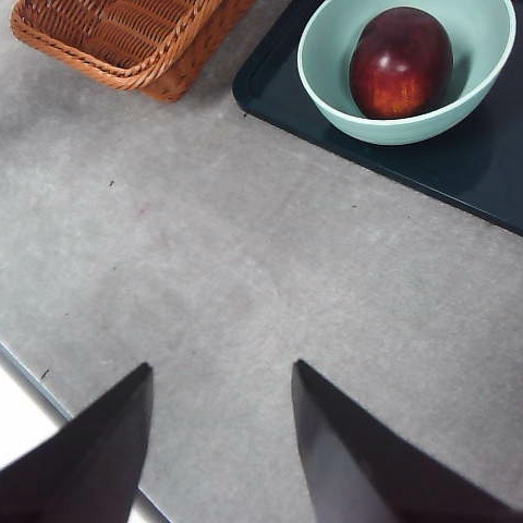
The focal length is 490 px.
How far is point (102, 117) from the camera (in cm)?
44.0
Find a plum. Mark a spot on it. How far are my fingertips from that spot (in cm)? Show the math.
Where the fingertips would meet: pixel (224, 377), depth ≈ 12.3 cm
Plum: pixel (399, 61), depth ≈ 28.5 cm
Forward = object depth − fingertip depth = 28.5 − 12.3 = 16.2 cm
Right of the fingertips ≈ 10.2 cm
Down from the fingertips ≈ -14.4 cm
Distance = √(forward² + right² + down²) = √(16.2² + 10.2² + (-14.4)²) = 24.0 cm
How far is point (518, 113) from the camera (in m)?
0.307
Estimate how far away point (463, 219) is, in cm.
29.7
